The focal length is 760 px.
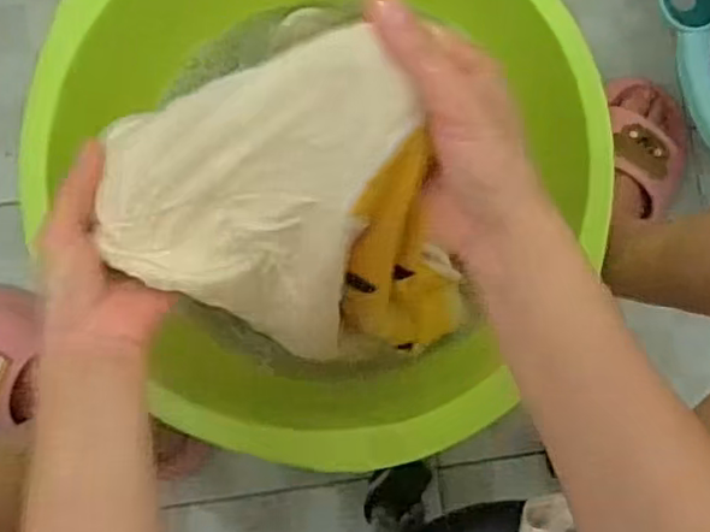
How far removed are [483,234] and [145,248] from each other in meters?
0.20

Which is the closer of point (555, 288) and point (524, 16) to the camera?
point (555, 288)

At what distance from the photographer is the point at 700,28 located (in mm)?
596

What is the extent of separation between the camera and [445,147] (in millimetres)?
333

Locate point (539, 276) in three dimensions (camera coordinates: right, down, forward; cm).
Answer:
(8.5, 0.4, 34.1)

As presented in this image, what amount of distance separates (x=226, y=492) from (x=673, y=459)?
19.51 inches

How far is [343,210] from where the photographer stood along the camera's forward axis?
0.38 meters

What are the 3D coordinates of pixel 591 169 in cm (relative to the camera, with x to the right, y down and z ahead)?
(18.5, -7.6, 57.3)

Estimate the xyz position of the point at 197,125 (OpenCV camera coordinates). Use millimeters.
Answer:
(-81, -75, 412)

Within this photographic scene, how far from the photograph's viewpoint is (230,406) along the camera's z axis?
23.75 inches

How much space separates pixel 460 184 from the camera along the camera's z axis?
336 mm

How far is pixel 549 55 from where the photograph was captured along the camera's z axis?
1.894ft

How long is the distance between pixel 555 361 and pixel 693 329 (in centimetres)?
48.4

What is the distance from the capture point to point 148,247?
44.0 cm

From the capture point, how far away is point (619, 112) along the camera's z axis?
69.4cm

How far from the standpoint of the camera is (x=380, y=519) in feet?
2.27

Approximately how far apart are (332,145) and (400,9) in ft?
0.27

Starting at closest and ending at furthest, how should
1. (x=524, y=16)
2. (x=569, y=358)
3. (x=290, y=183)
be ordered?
(x=569, y=358), (x=290, y=183), (x=524, y=16)

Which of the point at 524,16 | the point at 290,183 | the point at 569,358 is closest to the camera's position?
the point at 569,358

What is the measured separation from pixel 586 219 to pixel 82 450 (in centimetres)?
37.8

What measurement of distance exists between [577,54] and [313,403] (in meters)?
0.34

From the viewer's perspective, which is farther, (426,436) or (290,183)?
(426,436)

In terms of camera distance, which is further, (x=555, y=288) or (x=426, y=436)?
(x=426, y=436)
